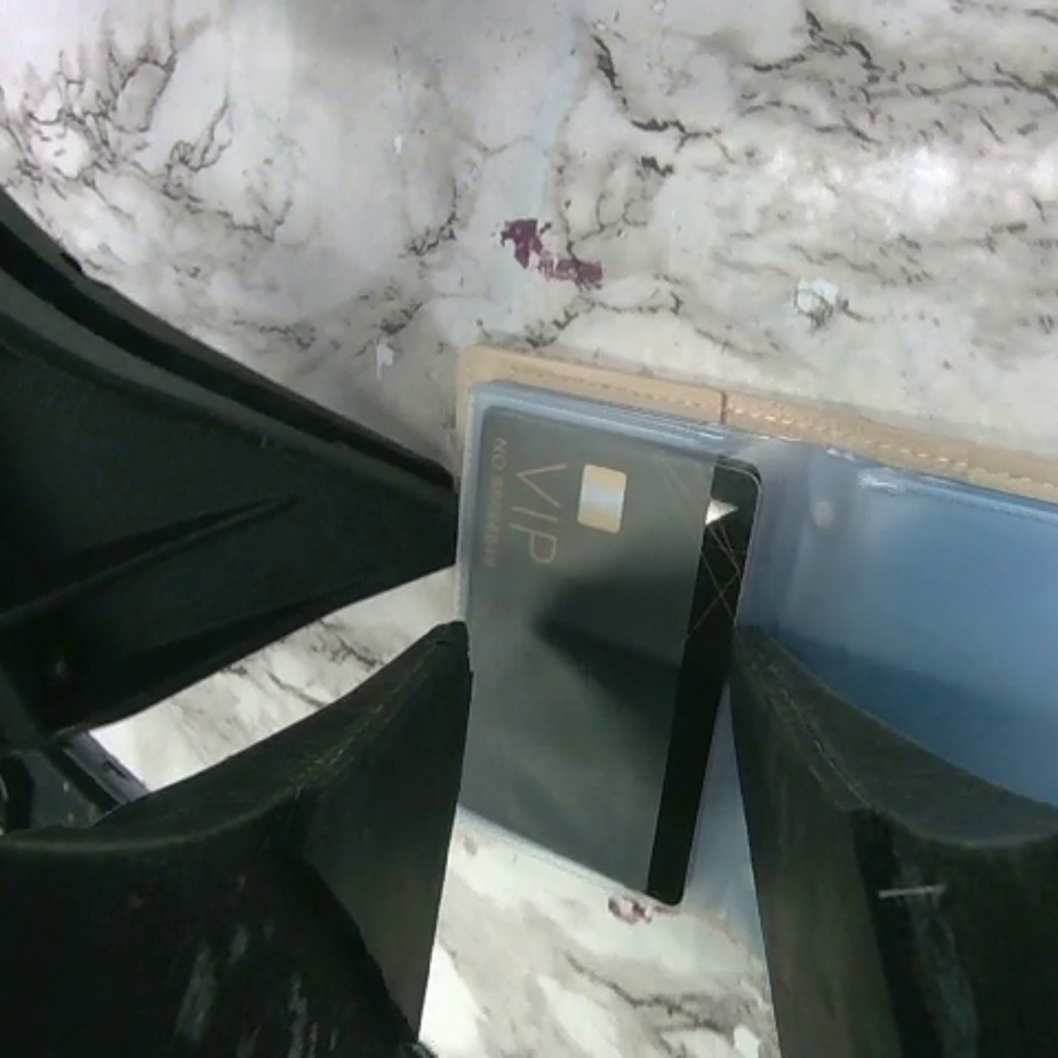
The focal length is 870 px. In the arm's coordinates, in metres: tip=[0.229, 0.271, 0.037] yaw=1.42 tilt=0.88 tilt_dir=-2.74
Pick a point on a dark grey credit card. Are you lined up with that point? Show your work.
Dark grey credit card: at (583, 638)
Going straight down, the gripper lands at: (619, 639)
Error right in the image ≈ -0.008 m
Error up in the image ≈ -0.001 m
Image right, in the arm's axes = (cos(yaw), sin(yaw)) = (cos(1.42), sin(1.42)) = (0.150, 0.989)
Image up, in the arm's axes = (-sin(yaw), cos(yaw)) = (-0.989, 0.150)
Move = error right × image right + error up × image up = -0.008 × (0.150, 0.989) + (-0.001) × (-0.989, 0.150) = (0.000, -0.008) m
New position = tip + move = (0.229, 0.271) + (0.000, -0.008) = (0.229, 0.263) m
Distance to move = √(0.000² + (-0.008)²) = 0.008 m
Lined up (within 0.02 m)? 0.008 < 0.02, so yes
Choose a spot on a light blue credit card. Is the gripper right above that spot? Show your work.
Light blue credit card: at (1021, 629)
Going straight down, the gripper lands at: (619, 639)
Error right in the image ≈ 0.065 m
Error up in the image ≈ 0.007 m
Image right, in the arm's axes = (cos(yaw), sin(yaw)) = (cos(1.42), sin(1.42)) = (0.150, 0.989)
Image up, in the arm's axes = (-sin(yaw), cos(yaw)) = (-0.989, 0.150)
Move = error right × image right + error up × image up = 0.065 × (0.150, 0.989) + 0.007 × (-0.989, 0.150) = (0.003, 0.065) m
New position = tip + move = (0.229, 0.271) + (0.003, 0.065) = (0.232, 0.336) m
Distance to move = √(0.003² + 0.065²) = 0.065 m
Lined up (within 0.02 m)? 0.065 ≥ 0.02, so no
